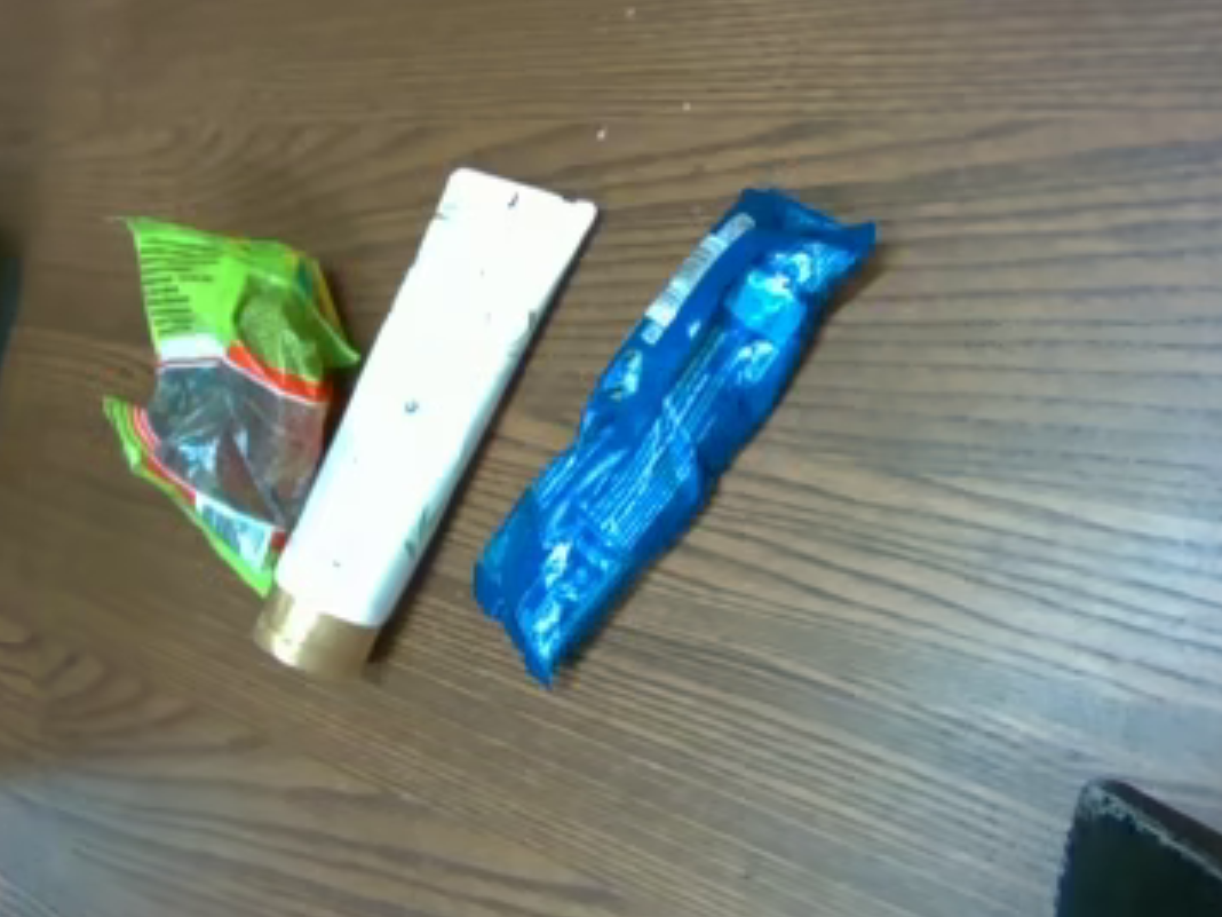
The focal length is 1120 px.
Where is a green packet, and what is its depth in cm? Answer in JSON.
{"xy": [224, 437], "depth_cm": 48.8}
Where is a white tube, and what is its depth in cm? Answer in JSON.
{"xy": [506, 231], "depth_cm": 45.3}
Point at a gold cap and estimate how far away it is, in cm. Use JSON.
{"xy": [324, 643], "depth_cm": 43.7}
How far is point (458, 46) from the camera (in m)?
0.509
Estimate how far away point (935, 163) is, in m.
0.377
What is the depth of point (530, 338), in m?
0.442
